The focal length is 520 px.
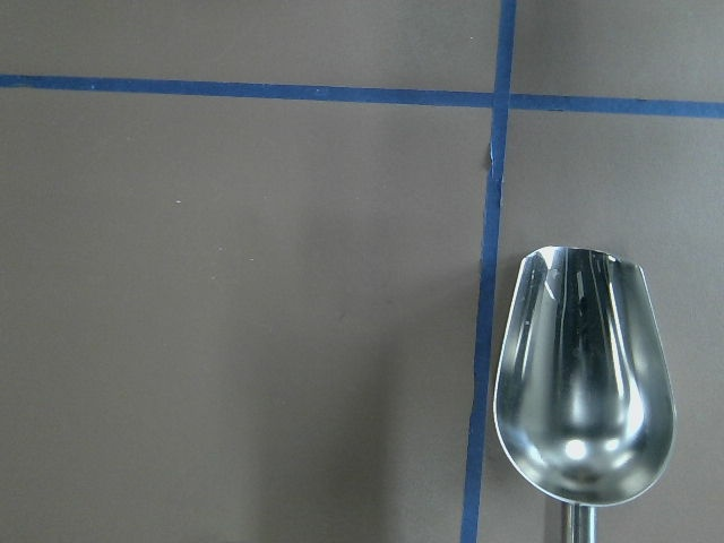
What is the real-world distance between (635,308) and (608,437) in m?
0.078

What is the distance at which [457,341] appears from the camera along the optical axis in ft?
1.112

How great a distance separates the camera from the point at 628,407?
305 mm

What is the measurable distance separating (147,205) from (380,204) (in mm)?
163

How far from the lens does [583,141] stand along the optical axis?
33.9cm

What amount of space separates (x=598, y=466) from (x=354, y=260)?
0.191 m

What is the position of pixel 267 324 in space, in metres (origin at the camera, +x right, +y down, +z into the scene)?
(-0.064, 0.037, 0.352)

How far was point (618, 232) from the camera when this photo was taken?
1.094 ft

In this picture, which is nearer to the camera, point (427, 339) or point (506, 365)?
point (506, 365)

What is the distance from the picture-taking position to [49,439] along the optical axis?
36.1 centimetres

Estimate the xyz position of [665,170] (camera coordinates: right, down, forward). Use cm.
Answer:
(19.3, -6.4, 33.3)

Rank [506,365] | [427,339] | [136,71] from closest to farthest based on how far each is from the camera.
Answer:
[506,365]
[427,339]
[136,71]

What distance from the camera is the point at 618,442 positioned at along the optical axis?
0.302 m

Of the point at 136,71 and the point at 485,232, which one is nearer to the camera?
the point at 485,232

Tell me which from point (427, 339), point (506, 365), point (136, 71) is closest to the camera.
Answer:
point (506, 365)

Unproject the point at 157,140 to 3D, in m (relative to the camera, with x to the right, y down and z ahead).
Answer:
(-0.144, -0.091, 0.367)

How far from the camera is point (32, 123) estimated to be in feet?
1.237

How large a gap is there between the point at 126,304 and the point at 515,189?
0.902 ft

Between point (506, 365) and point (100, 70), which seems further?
point (100, 70)

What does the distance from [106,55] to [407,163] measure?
0.757 ft

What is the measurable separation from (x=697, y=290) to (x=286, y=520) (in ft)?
0.988

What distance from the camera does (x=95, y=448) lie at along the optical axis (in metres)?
0.358

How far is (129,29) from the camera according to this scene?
37.4 cm
